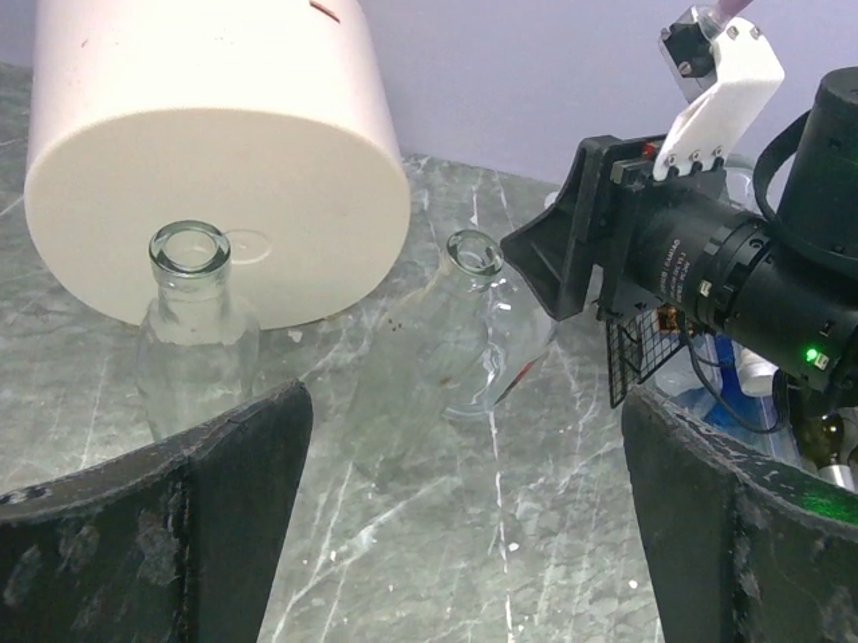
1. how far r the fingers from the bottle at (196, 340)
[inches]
6.6 inches
